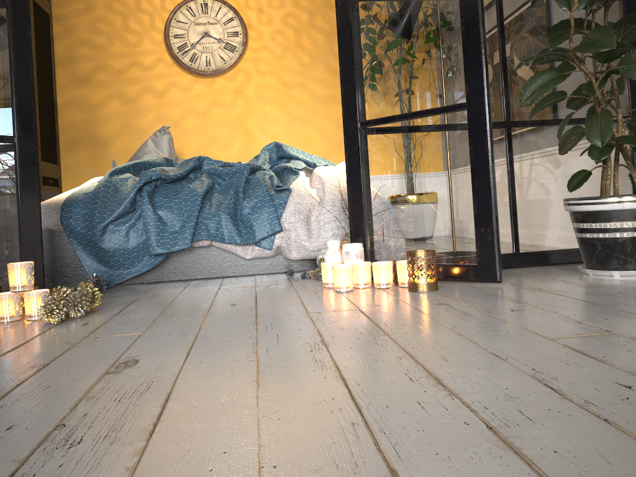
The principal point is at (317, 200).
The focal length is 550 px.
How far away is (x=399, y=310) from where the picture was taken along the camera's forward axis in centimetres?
162

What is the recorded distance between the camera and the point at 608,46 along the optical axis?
166 centimetres

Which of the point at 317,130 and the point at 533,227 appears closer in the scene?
the point at 533,227

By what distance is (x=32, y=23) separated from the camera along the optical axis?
14.1 feet

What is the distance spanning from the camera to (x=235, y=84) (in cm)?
495

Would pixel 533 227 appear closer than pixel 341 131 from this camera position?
Yes

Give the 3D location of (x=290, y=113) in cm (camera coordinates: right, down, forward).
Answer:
(-25, -79, 500)

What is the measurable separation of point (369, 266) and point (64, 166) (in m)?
3.63

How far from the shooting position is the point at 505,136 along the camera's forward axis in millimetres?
2441

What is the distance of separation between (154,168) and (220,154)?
1810 mm

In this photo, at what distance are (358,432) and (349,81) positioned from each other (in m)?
1.78

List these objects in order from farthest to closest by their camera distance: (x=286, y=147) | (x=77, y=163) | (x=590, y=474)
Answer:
(x=77, y=163) → (x=286, y=147) → (x=590, y=474)

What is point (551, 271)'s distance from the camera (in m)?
2.25

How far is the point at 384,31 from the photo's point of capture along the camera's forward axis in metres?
2.24

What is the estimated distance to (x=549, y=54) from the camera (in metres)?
2.09

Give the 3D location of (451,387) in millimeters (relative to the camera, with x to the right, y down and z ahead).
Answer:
(223, 312, 921)

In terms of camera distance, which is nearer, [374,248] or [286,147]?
[374,248]

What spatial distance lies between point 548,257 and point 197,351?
5.73 feet

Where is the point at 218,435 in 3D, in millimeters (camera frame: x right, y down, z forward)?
(-142, 334, 784)

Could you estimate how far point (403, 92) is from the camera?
2.19 metres

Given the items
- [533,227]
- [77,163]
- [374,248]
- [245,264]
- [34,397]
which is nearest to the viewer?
[34,397]

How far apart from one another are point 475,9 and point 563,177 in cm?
93

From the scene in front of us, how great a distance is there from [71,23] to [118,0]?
17.8 inches
